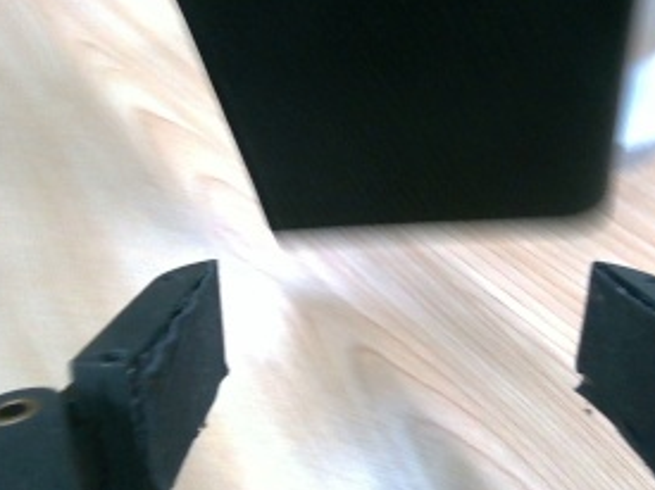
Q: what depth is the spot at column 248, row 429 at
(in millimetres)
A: 143
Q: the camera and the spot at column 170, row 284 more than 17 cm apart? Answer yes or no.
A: no
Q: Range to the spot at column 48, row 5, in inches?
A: 11.8
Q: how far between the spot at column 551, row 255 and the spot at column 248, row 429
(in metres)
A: 0.121
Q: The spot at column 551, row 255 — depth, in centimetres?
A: 18.5
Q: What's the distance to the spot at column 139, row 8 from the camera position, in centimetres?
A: 29.9
